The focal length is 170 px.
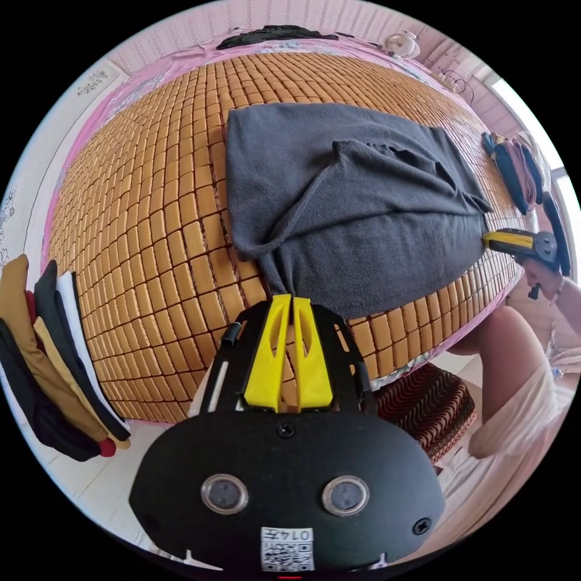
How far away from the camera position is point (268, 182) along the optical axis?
182mm

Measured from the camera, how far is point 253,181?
17.9 centimetres

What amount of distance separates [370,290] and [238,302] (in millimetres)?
160

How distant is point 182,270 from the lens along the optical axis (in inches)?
7.25

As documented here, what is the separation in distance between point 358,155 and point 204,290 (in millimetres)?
272

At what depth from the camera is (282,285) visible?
0.188 m

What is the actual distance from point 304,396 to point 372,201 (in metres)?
0.237

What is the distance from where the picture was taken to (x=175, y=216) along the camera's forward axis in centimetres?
17.9

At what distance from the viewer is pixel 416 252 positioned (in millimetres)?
202

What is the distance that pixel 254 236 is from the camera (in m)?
0.181

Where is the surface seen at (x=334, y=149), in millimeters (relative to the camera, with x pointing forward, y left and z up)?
(176, -58, 200)

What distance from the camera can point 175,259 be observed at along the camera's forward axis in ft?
0.602

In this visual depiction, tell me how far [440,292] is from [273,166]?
1.008 feet

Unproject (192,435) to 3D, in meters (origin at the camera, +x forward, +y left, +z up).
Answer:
(0.040, 0.034, -0.047)

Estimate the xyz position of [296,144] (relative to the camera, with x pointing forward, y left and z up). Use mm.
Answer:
(184, -6, 214)

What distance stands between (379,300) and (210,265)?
0.695 ft

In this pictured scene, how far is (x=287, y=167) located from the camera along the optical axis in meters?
0.184

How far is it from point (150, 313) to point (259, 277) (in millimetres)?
166
